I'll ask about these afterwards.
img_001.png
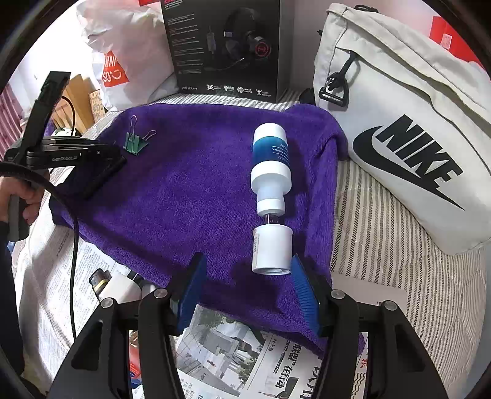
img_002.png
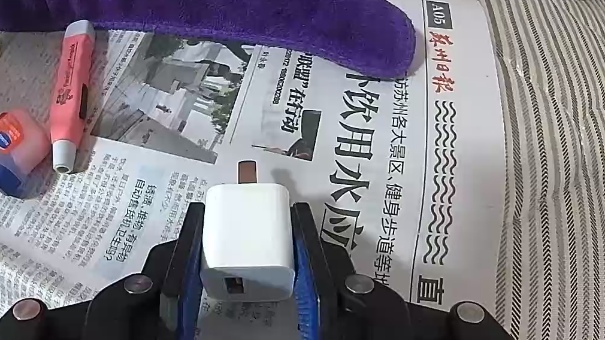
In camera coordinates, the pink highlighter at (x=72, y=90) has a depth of fifteen centimetres.
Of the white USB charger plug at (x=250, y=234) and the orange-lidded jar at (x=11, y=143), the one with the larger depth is the orange-lidded jar.
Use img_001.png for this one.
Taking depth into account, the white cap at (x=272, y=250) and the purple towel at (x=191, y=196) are ten centimetres apart.
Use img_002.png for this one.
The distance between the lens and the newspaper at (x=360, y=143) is fourteen centimetres.
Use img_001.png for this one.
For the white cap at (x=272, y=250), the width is three centimetres.
